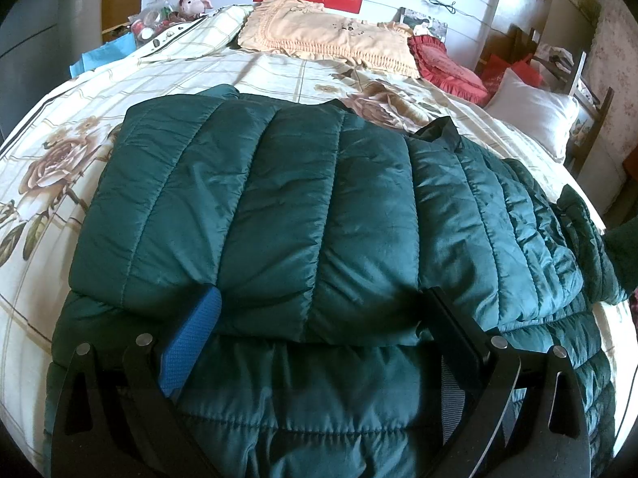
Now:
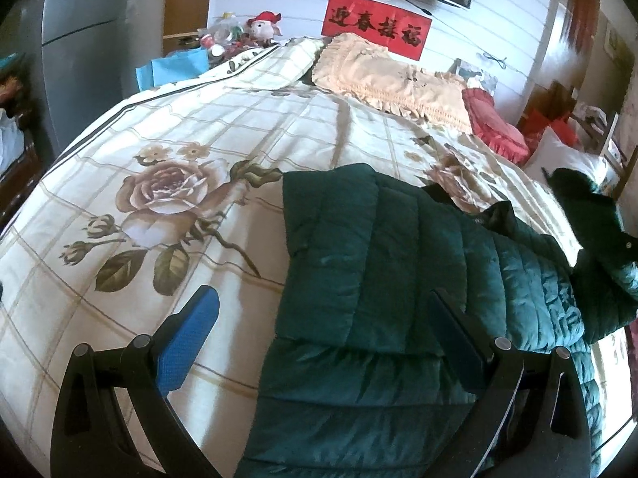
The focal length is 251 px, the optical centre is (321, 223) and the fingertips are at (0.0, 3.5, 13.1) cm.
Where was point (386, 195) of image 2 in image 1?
[226, 106]
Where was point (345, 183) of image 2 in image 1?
[178, 102]
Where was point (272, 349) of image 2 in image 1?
[66, 303]
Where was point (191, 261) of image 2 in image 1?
[47, 224]
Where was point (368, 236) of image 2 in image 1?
[178, 153]
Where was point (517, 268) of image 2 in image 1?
[453, 181]
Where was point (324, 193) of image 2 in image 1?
[145, 116]
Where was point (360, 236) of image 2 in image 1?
[167, 155]
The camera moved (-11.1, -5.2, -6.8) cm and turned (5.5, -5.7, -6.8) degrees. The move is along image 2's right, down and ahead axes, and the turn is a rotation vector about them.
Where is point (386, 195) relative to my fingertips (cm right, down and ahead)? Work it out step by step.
Match in image 1: (226, 106)
Lens distortion: too large to triangulate
Depth ≈ 25.0 cm
Right of the camera = (x − centre x) × depth / focal length = (386 − 321) × 25.0 / 251 = 6.5 cm
Down from the camera = (y − centre y) × depth / focal length = (195 − 223) × 25.0 / 251 = -2.8 cm
Offset = (right, down, depth) − fingertips = (6.5, -2.8, 25.0) − (0.0, 3.5, 13.1) = (6.5, -6.3, 11.9) cm
Would closing now pinch that exact spot? no
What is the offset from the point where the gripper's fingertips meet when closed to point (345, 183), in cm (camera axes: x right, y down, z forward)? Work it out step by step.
Match in image 1: (178, 102)
Lens distortion: too large to triangulate
Depth ≈ 24.9 cm
Right of the camera ≈ 2.5 cm
Down from the camera ≈ -4.1 cm
Offset = (right, down, depth) − fingertips = (2.5, -4.1, 24.9) − (0.0, 3.5, 13.1) = (2.5, -7.6, 11.8) cm
Would closing now pinch that exact spot? no
